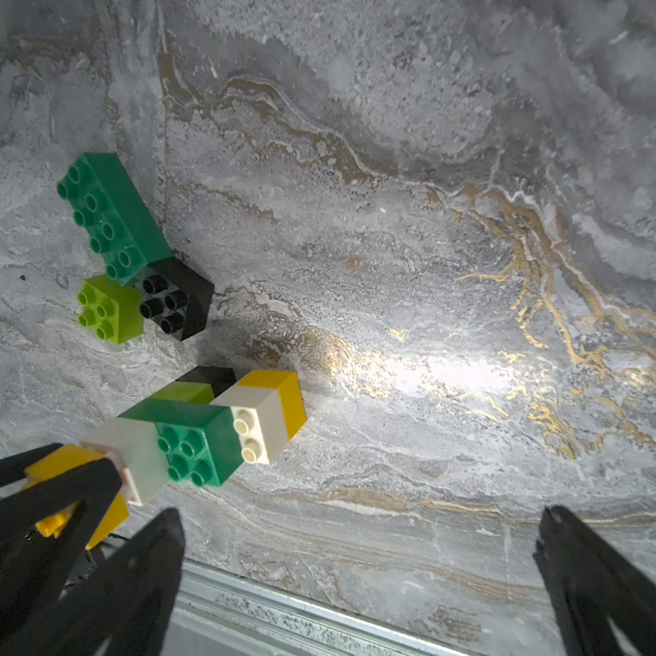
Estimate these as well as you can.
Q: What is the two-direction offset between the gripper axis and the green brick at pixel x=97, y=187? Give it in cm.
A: left 15 centimetres; up 6 centimetres
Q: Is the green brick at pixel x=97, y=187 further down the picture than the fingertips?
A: no
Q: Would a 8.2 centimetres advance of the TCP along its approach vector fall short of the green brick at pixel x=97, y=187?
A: yes
